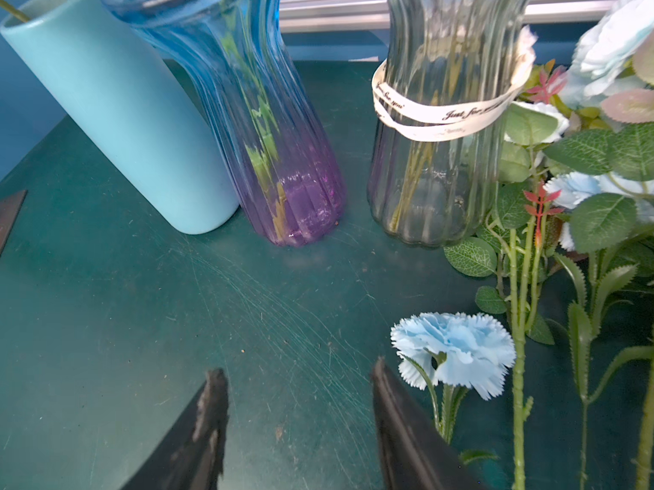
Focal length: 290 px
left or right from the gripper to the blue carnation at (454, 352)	right
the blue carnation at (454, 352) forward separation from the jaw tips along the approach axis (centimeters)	6.5
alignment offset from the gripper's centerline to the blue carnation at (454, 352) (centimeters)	right by 9.8; down by 5.6
